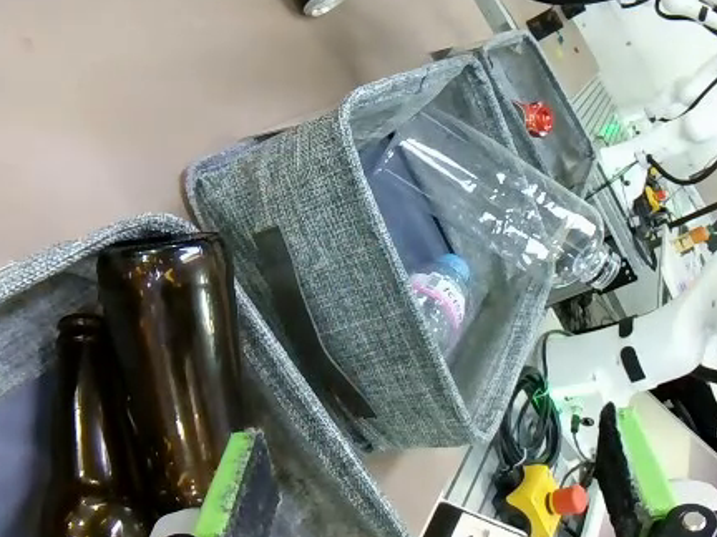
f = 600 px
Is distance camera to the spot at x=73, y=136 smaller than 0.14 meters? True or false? false
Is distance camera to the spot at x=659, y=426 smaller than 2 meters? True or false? true
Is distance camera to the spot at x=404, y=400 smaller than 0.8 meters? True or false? true
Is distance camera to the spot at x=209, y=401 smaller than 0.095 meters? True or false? false
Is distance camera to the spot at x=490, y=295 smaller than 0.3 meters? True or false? false
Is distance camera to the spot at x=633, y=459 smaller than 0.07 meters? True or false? false
